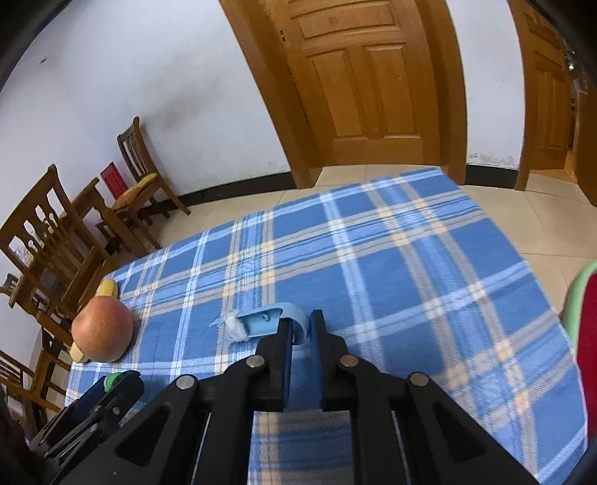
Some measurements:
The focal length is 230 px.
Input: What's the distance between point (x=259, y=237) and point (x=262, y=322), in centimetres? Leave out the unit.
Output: 11.4
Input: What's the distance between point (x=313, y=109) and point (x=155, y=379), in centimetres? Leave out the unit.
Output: 141.1
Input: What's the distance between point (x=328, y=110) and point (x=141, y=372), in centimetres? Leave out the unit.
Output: 139.8
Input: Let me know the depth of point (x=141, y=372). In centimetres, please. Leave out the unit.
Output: 15.7
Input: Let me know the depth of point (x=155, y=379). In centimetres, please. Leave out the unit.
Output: 14.9
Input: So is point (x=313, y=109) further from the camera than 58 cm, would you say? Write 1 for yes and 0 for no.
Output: 1
